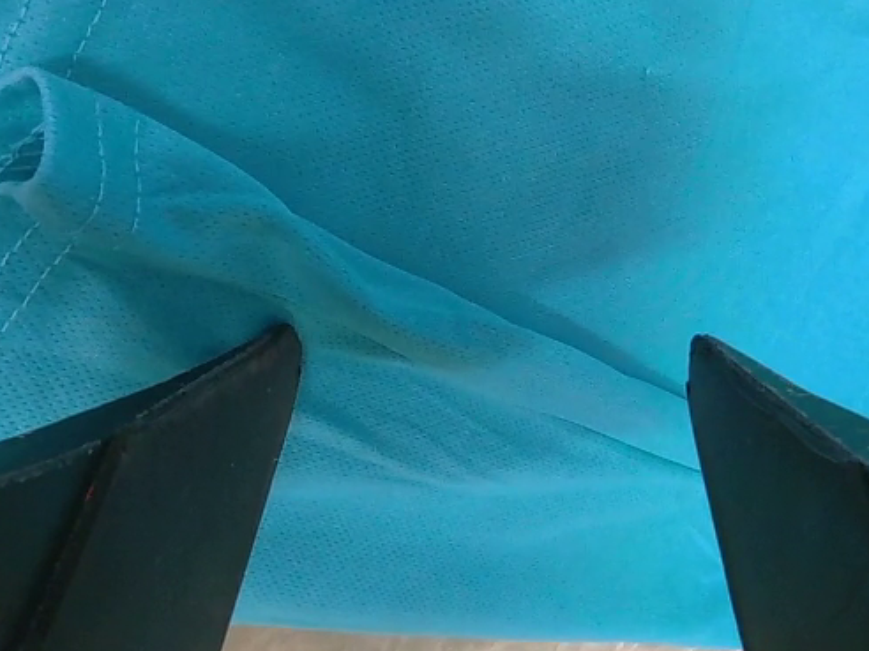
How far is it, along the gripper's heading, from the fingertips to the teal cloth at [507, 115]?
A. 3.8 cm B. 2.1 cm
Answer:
A. 3.8 cm
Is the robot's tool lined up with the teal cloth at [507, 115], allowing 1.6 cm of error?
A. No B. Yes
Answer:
A. No
